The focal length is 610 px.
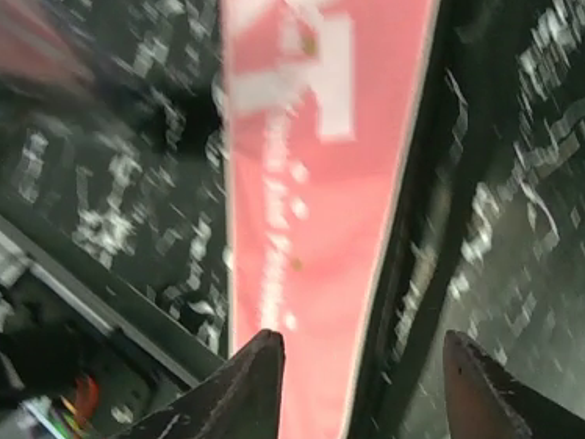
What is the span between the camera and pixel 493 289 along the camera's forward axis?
36.1cm

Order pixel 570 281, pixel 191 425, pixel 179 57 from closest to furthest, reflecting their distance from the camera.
pixel 191 425, pixel 570 281, pixel 179 57

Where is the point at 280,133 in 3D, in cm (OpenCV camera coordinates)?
(-0.7, -5.9, 42.6)

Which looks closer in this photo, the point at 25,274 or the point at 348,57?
the point at 348,57

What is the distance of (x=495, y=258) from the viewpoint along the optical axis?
36.0 centimetres

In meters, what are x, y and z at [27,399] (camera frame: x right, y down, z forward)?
(-0.194, 0.133, 0.477)

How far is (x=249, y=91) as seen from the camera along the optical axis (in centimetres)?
44.1

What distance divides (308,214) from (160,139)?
165 millimetres

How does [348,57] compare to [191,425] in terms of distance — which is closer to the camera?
[191,425]

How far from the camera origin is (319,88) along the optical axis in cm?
40.8

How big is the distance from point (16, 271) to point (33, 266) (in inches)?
0.93

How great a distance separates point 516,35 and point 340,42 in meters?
0.113

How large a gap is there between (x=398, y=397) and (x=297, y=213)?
0.141m

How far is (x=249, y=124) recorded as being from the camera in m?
0.441

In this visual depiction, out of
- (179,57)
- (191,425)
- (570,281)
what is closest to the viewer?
(191,425)

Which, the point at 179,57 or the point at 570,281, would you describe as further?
the point at 179,57

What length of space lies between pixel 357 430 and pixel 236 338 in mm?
109

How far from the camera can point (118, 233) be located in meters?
0.546

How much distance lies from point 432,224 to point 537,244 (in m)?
0.067

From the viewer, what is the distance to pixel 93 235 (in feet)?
1.851

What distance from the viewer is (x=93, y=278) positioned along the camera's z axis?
0.568 m

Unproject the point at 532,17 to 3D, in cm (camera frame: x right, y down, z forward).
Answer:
(14.0, -11.8, 34.2)

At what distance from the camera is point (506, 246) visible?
14.01 inches
